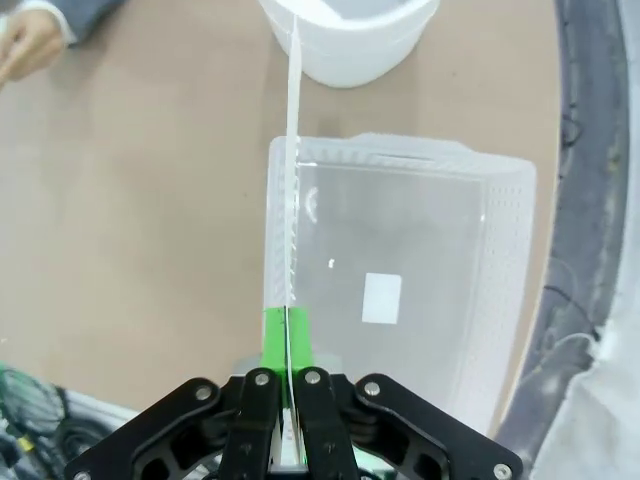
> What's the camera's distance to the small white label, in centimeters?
34.8 centimeters.
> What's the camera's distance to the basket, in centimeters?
30.1 centimeters.
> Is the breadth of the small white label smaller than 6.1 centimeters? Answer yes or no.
Yes.
